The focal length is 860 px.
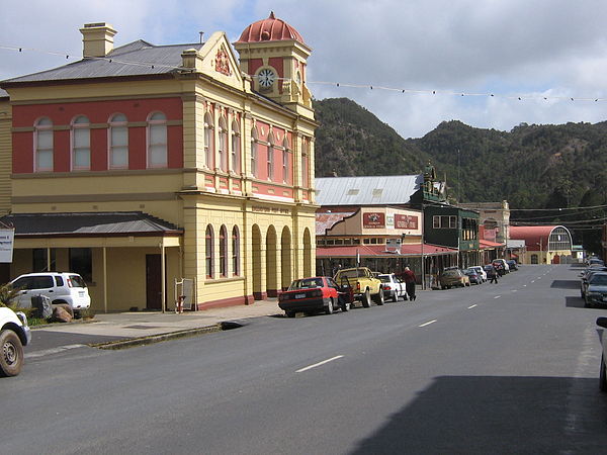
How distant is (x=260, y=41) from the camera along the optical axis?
45.8m

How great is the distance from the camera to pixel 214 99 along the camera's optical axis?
115 ft

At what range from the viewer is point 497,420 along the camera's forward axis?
405 inches

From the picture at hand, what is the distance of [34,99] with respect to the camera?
34.3 m

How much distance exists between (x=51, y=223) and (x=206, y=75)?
8.34m

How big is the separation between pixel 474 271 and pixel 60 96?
147 ft

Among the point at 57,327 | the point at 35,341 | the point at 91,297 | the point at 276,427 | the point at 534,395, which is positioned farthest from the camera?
the point at 91,297

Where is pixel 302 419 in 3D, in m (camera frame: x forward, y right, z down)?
(10.39, -0.01, 2.32)

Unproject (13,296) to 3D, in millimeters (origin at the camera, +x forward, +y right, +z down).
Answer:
(24297, -8216, 1964)

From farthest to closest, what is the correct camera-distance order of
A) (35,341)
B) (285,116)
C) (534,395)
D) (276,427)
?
(285,116) → (35,341) → (534,395) → (276,427)

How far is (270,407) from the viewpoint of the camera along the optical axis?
11.2m

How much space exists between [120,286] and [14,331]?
712 inches

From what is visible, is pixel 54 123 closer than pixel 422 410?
No

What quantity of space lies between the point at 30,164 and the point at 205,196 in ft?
24.1

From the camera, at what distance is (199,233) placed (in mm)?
33094

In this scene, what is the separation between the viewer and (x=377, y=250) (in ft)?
207

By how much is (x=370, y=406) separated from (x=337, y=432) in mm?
1617

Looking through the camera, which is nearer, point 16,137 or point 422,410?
point 422,410

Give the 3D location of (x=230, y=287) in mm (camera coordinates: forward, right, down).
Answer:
(36250, -3102, 2546)

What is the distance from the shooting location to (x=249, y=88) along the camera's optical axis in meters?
38.5

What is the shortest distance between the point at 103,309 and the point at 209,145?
7830 mm

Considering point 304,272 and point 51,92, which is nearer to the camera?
point 51,92

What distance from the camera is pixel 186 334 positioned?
966 inches
